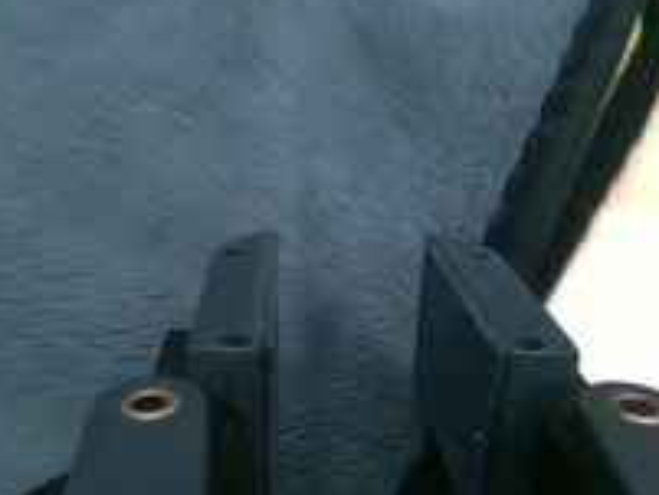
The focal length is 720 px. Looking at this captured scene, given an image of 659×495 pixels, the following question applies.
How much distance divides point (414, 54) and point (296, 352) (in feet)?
0.231

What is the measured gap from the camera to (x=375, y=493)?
0.093m

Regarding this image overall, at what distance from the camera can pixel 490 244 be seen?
0.379 ft

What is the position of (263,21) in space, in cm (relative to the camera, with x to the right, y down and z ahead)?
(-1.4, -4.8, 15.2)

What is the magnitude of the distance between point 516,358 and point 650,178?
0.323 feet

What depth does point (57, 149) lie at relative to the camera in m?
0.129

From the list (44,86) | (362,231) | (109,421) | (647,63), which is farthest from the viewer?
(647,63)

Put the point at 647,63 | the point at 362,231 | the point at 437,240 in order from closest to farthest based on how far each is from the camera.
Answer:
the point at 437,240 < the point at 362,231 < the point at 647,63

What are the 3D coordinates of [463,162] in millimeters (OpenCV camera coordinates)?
(23, -15, 126)

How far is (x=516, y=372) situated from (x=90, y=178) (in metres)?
0.084

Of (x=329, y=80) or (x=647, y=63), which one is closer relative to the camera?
(x=329, y=80)

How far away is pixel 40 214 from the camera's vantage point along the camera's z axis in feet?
0.389

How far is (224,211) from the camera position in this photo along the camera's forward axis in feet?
0.395

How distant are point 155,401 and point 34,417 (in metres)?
0.039

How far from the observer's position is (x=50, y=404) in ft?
0.323

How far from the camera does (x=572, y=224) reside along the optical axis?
5.52 inches

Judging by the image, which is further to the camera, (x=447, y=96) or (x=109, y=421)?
(x=447, y=96)

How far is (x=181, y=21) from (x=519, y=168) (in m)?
0.078

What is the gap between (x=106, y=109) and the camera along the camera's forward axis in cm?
13.5

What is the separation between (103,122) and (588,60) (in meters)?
0.093

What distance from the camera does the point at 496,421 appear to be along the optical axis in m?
0.074

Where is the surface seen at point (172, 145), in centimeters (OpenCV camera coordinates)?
(-2.9, -1.8, 12.9)

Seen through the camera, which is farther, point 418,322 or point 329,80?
point 329,80
